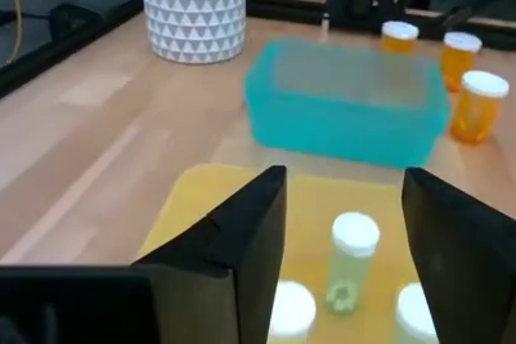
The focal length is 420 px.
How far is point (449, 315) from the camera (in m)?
0.079
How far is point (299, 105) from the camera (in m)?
0.372
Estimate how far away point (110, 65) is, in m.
0.526
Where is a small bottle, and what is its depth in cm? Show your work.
Pixel: (354, 232)
Edges: (331, 261), (369, 264)
Size in pixels = √((369 - 331)² + (264 - 261)²) = 38 px
Real size ≈ 2.2 cm
Distance from the camera = focal length × real size / size in pixels = 420 × 2.2 / 38 = 24.3 cm
